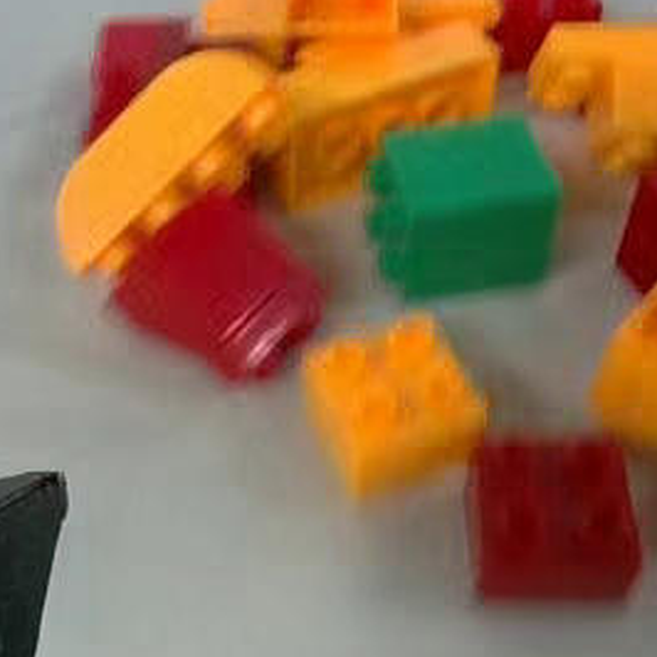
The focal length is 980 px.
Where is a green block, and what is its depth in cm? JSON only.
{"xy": [465, 198], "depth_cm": 23.3}
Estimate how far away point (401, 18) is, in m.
0.275
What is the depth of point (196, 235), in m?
0.236
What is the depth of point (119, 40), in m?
0.285
